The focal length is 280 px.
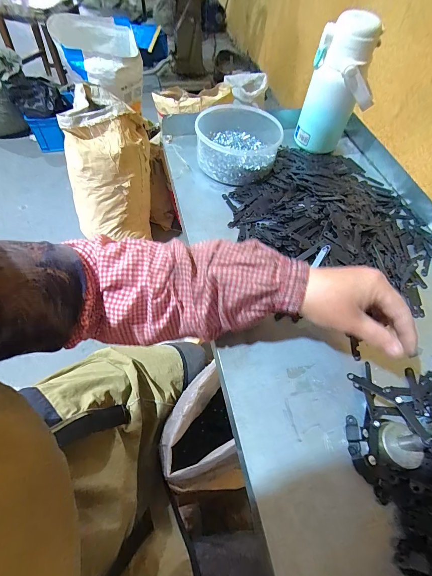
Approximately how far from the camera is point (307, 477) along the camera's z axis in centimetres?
26.4

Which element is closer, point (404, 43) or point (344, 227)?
point (344, 227)

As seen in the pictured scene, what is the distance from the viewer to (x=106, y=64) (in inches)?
47.14

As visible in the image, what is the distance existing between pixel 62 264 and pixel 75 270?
0.012 metres

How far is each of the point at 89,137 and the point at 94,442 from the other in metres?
1.019

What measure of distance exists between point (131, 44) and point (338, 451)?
68.53 inches

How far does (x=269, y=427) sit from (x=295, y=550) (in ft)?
0.310

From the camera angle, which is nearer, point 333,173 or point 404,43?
point 333,173

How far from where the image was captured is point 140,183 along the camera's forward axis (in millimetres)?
1183

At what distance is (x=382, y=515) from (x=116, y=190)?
1.206 m

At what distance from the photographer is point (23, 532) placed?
0.192m

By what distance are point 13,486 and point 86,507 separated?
18.8cm

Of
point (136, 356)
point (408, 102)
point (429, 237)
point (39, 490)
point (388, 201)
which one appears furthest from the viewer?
point (408, 102)

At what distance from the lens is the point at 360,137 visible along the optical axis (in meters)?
0.589

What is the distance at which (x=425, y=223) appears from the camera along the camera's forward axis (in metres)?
0.475

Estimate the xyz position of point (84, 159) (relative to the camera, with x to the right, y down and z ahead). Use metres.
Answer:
(-0.474, -0.461, 1.029)

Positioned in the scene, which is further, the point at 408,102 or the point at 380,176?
the point at 408,102

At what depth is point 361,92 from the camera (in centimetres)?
47.9

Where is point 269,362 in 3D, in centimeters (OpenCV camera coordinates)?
(6.1, 8.6, 32.5)

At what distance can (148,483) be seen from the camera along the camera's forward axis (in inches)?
18.76

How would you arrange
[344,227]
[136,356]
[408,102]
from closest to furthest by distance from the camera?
[344,227] → [136,356] → [408,102]

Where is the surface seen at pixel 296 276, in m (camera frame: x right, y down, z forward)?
(0.078, -0.011, 0.272)

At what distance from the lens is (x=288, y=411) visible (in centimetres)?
29.7
